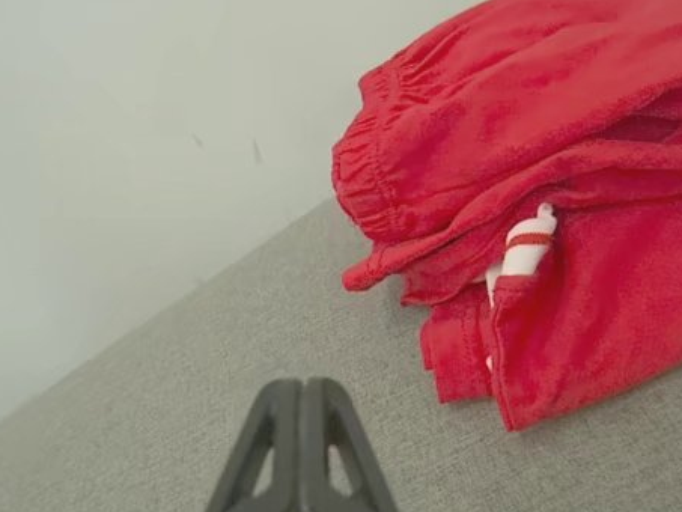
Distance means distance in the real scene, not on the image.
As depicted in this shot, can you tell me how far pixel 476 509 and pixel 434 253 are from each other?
88mm

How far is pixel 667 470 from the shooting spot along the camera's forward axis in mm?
192

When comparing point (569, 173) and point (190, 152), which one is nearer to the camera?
point (569, 173)

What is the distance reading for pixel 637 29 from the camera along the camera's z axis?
0.776 feet

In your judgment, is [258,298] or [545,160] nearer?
[545,160]

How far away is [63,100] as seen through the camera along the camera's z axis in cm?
56.9

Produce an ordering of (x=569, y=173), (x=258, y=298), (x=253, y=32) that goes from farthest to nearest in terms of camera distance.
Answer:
(x=253, y=32)
(x=258, y=298)
(x=569, y=173)

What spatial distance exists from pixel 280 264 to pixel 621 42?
23.1cm

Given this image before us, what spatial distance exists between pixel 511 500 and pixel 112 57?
0.465 m

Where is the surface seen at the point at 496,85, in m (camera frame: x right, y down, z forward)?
(0.049, -0.054, 0.243)

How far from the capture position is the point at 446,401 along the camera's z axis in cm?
24.9

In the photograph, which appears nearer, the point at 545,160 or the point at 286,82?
the point at 545,160

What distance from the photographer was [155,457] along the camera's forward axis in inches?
12.99

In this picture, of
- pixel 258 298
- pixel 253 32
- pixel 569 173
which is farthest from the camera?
pixel 253 32

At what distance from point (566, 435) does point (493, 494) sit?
0.091 feet

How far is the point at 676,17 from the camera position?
0.235 meters

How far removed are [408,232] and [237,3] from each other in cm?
34.3

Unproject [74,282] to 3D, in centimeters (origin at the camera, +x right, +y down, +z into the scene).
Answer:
(-23.4, 2.3, 64.5)

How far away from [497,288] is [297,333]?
0.458 ft

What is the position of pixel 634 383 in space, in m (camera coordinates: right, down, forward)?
(0.084, 0.036, 0.210)

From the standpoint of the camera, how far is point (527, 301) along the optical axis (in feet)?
0.725

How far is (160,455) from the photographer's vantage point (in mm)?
329

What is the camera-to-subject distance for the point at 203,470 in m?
0.300
